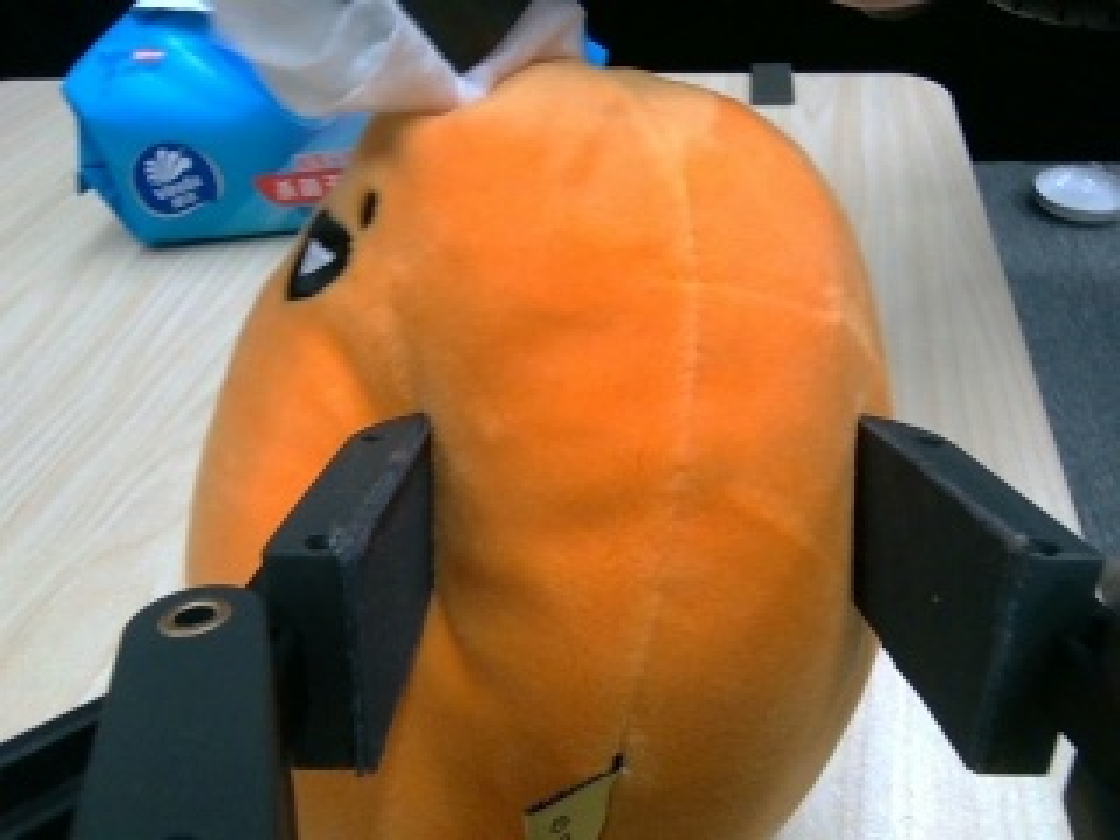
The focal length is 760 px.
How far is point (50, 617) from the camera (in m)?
0.194
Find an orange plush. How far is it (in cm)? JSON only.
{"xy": [568, 435], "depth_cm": 7.8}
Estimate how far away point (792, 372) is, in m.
0.082
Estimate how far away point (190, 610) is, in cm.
6.3
